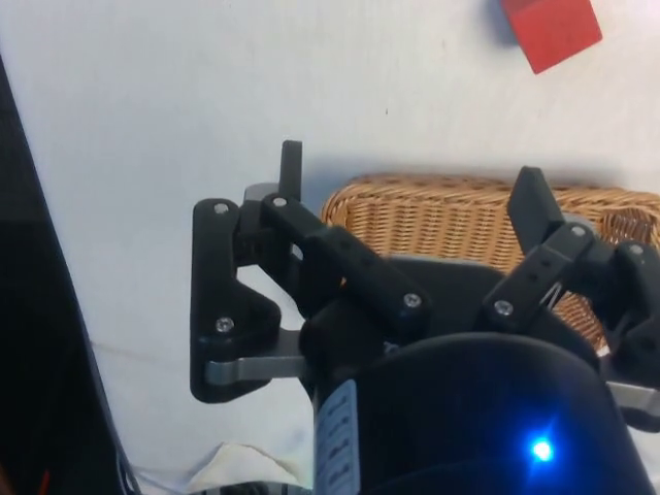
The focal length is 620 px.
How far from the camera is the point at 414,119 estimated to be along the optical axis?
0.513 metres

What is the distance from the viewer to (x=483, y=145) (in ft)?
1.744

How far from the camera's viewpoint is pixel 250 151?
0.530 m

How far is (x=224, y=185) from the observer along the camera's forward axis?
21.80 inches

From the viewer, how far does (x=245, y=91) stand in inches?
19.40

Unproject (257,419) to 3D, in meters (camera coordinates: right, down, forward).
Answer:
(-0.096, 0.205, 0.804)

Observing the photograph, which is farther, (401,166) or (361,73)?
(401,166)

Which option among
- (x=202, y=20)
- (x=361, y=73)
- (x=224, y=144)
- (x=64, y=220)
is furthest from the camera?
(x=64, y=220)

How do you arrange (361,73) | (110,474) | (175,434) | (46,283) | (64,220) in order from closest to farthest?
1. (361,73)
2. (64,220)
3. (175,434)
4. (110,474)
5. (46,283)

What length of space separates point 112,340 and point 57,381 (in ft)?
2.025

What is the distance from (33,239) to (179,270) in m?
0.928

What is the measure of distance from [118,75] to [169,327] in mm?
291

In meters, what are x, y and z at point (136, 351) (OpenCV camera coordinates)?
(-0.219, 0.104, 0.705)

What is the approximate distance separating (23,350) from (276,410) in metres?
0.715

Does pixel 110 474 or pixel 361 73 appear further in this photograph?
pixel 110 474

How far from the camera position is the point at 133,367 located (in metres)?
0.725

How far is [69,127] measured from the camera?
20.16 inches

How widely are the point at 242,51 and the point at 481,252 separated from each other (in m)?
0.287

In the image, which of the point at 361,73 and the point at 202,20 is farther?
the point at 361,73

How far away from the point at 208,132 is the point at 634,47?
1.101 ft

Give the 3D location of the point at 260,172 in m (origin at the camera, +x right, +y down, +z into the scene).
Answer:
(-0.062, -0.075, 0.545)

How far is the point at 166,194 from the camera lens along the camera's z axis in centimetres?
55.9

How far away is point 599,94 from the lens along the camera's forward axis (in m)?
0.501
